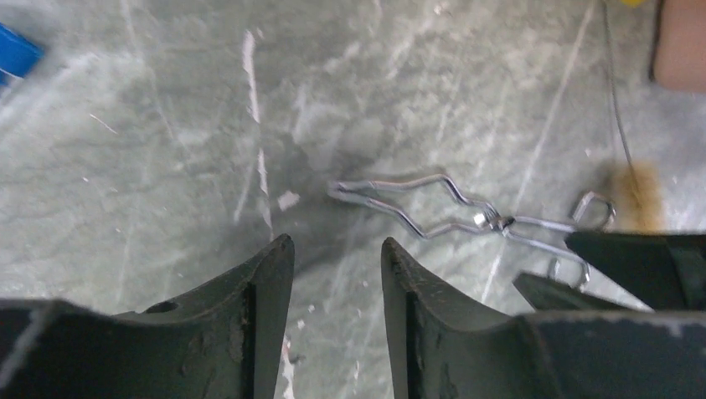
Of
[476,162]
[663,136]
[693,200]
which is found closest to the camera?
[476,162]

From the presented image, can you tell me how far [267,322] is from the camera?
0.361 ft

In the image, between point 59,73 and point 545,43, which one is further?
point 545,43

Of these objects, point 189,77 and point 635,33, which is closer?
point 189,77

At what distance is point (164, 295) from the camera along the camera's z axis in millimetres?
135

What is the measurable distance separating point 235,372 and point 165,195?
2.87 inches

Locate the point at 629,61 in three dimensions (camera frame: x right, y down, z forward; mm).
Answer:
(177, -89, 230)

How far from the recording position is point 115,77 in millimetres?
112

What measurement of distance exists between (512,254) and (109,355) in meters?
0.224

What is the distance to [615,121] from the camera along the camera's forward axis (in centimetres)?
24.0

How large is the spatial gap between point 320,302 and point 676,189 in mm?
326

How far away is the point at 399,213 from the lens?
176mm

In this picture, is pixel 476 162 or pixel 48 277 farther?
pixel 476 162

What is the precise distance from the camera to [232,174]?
136mm

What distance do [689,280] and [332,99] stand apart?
188mm

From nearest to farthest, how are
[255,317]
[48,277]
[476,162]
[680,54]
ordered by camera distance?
1. [255,317]
2. [48,277]
3. [476,162]
4. [680,54]

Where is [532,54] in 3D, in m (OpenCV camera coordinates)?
(0.095, -0.077, 0.190)

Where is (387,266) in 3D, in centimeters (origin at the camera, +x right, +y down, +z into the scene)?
(1.3, 2.6, 14.0)

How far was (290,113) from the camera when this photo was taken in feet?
0.459

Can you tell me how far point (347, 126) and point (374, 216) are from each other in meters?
0.044

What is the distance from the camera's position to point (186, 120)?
12.4 centimetres

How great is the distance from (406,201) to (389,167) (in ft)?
0.067

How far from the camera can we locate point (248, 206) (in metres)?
0.142
